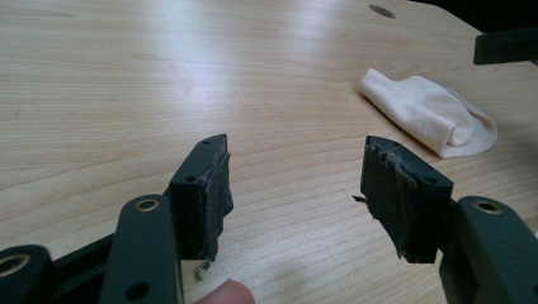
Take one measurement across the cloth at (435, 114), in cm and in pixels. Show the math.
Real size ~ 11.6 cm
Edges: (374, 70), (485, 151)
Apparent size = sqrt((485 - 374)**2 + (151 - 70)**2) = 137 px
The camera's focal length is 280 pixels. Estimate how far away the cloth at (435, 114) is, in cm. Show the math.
Depth = focal length * real size / apparent size = 280 * 11.6 / 137 = 23.7 cm
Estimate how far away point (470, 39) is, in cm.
48.3
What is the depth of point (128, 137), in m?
0.14
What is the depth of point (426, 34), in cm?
42.7
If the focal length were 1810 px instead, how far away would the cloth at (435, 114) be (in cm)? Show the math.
Depth = focal length * real size / apparent size = 1810 * 11.6 / 137 = 153.3 cm
